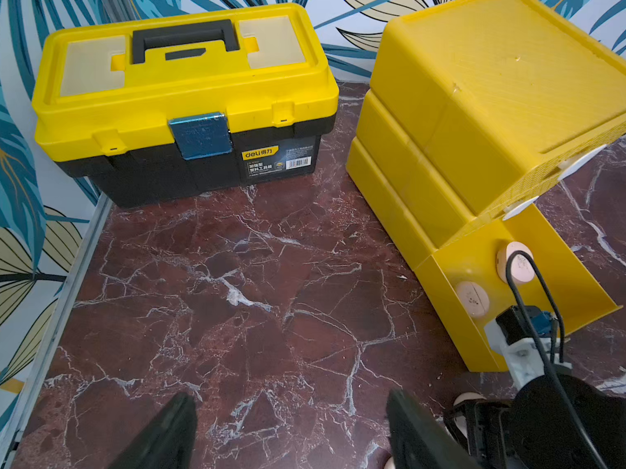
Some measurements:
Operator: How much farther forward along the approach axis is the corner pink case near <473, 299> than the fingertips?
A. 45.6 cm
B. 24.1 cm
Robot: B
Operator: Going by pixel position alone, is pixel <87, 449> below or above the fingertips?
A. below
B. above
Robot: A
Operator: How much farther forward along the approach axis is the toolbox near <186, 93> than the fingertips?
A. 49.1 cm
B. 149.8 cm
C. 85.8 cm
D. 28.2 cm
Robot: D
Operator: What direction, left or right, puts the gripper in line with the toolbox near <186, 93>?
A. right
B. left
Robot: B
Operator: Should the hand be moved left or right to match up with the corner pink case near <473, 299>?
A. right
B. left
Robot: A
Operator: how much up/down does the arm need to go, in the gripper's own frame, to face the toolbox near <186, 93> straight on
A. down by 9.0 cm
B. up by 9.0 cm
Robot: B
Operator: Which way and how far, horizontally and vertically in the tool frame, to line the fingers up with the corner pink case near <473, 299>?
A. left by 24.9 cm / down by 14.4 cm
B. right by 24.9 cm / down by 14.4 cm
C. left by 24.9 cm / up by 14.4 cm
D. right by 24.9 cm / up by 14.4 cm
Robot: B
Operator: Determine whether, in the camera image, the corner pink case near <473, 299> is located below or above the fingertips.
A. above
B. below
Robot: A
